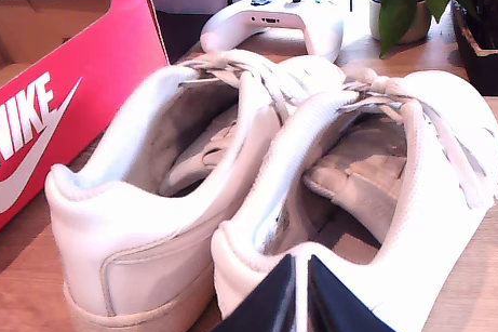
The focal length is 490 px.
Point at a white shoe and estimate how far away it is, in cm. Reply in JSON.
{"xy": [133, 225], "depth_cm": 20.8}
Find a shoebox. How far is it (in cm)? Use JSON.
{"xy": [25, 104], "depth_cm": 33.2}
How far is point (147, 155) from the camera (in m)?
0.291
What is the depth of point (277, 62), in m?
0.513
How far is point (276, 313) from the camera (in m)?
0.096
